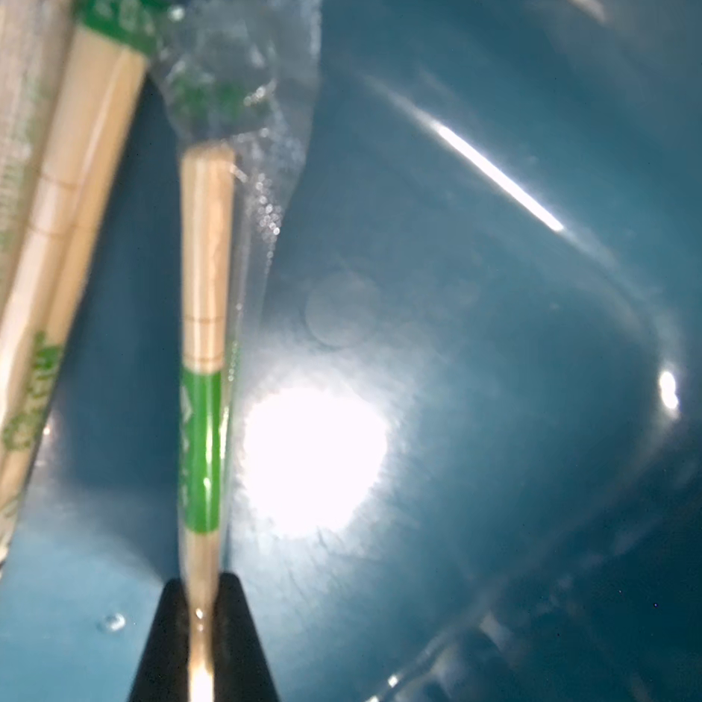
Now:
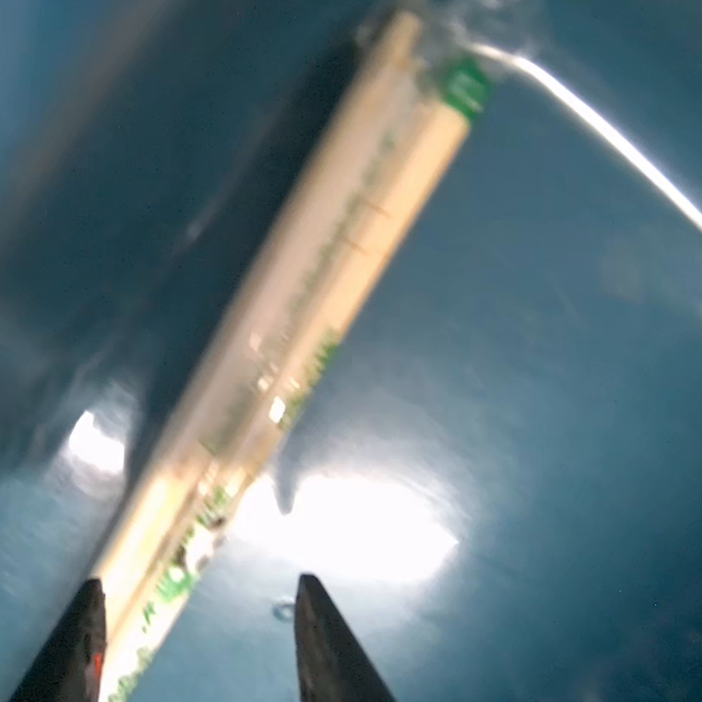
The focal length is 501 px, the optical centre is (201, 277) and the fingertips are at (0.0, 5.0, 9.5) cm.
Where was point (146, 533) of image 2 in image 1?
out of view
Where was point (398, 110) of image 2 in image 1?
[40, 48]
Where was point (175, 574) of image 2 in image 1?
out of view
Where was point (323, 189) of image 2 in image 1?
out of view
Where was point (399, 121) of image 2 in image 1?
[44, 63]
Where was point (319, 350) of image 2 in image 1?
[32, 356]
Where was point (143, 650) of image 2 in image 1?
out of view
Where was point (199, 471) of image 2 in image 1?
out of view
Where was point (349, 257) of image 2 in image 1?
[30, 242]
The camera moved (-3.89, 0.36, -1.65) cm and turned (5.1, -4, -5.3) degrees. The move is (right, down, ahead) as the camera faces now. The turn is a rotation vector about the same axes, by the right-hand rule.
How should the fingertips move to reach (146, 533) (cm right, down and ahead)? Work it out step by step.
Match in image 1: out of view, so can't triangulate
Depth: about 9.9 cm
Right of the camera: about -1.1 cm
Down from the camera: about 4.7 cm
From the fingertips = (right, down, depth) - fingertips = (-1.1, 4.7, 9.9) - (0.0, 5.0, 9.5) = (-1.1, -0.3, 0.4) cm
Would the fingertips close on that exact spot? maybe
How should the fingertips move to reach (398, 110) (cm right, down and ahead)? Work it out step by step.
Match in image 1: (40, 48)
Lens distortion: small
Corrected for the turn = (40, 48) rotated by (-5.1, 4, 5.3) degrees = (101, 92)
Disparity in x = 101 - 398 = -297 px
Pixels from centre = 101 - 201 = -100 px
Depth = (focal length * move right - pixels from centre * move ahead) / disparity = (501 * (-3.89) - (-100) * (-1.65)) / (-297) = (-1948.89 - 165) / (-297) = -2113.89 / (-297) = 7.1 cm
Right of the camera: about 2.8 cm
Down from the camera: about -2.2 cm
From the fingertips = (right, down, depth) - fingertips = (2.8, -2.2, 7.1) - (0.0, 5.0, 9.5) = (2.8, -7.2, -2.4) cm
Would the fingertips close on that exact spot? no
